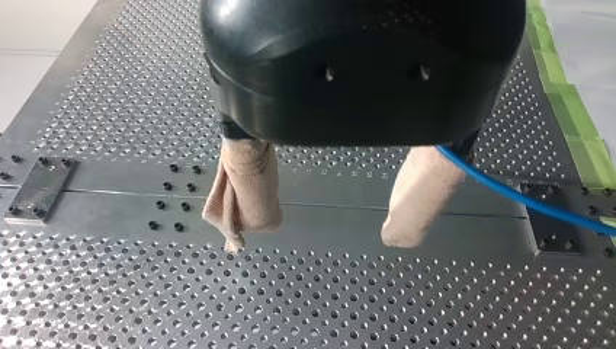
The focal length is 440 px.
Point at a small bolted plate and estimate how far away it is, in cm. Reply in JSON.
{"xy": [31, 208], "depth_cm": 53.1}
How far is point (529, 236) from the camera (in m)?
0.520
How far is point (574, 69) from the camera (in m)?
0.725
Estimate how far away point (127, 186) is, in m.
0.562
